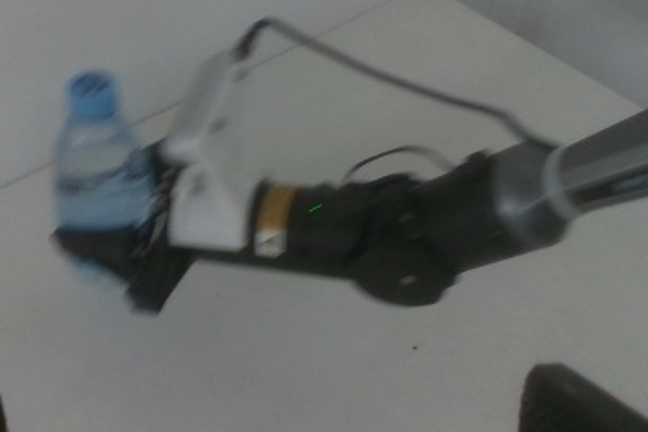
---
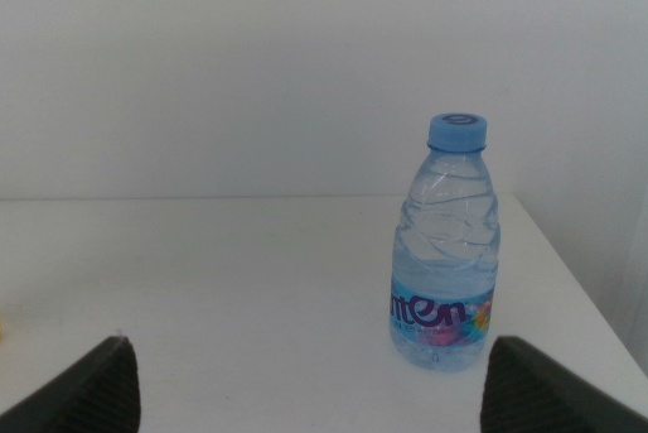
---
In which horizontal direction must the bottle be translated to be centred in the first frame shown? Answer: right
